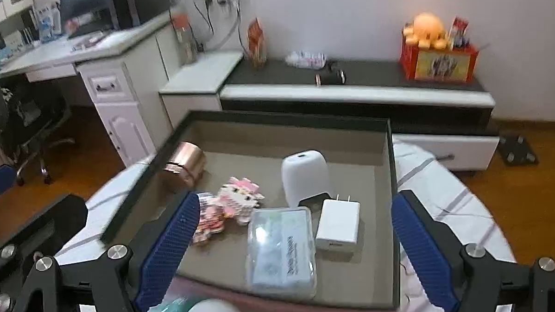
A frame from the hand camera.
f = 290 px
breadth of the white charger at 339,223 - 4.1 cm.
the white charger at 339,223 camera distance - 26.8 cm.
